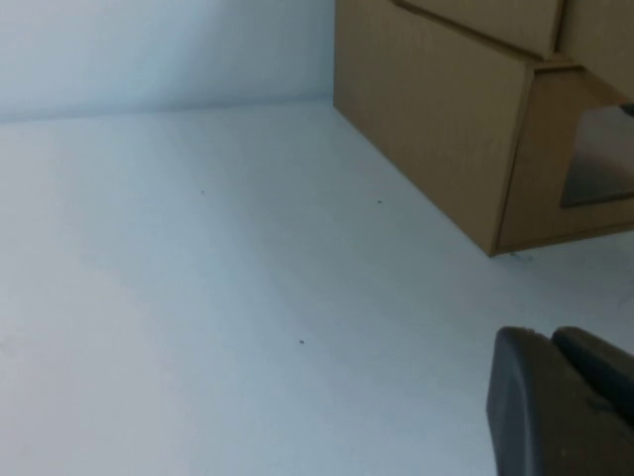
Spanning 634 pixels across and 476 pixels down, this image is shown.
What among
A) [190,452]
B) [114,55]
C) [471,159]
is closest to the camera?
[190,452]

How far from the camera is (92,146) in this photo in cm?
53.4

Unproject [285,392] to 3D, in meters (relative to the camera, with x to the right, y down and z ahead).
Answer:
(-0.012, 0.071, 0.294)

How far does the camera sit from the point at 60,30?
0.54 meters

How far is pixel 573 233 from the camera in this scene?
0.41 meters

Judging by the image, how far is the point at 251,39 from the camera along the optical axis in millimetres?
588

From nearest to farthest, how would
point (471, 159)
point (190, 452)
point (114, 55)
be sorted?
1. point (190, 452)
2. point (471, 159)
3. point (114, 55)

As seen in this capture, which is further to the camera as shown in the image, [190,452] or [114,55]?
[114,55]

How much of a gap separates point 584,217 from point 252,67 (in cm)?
35.1

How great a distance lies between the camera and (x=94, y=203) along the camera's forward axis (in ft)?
1.47

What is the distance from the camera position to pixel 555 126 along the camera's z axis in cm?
35.6

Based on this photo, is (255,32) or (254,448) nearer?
(254,448)

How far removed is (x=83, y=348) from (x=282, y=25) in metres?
0.39

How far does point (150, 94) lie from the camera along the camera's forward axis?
0.59m

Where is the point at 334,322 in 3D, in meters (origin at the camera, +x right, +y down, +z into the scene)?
(0.013, 0.043, 0.337)

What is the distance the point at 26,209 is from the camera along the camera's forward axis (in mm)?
440

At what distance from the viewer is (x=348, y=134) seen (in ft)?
1.85

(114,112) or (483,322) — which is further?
(114,112)

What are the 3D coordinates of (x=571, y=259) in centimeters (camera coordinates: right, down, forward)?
(17.0, 0.9, 39.4)

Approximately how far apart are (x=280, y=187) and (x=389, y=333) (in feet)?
0.61

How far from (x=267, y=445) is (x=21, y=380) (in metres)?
0.13

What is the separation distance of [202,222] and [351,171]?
140mm

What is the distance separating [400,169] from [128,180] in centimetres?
22.0
